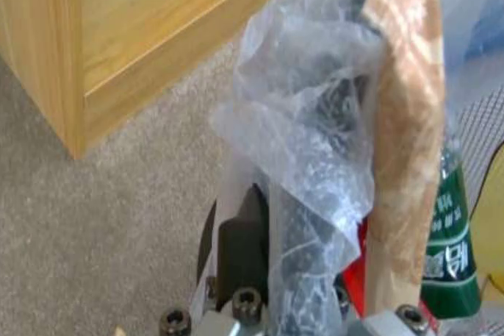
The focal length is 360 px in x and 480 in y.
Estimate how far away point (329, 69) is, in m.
0.102
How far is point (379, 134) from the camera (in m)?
0.102
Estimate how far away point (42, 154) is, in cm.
46.5
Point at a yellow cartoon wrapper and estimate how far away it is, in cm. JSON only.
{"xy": [402, 4], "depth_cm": 9.6}
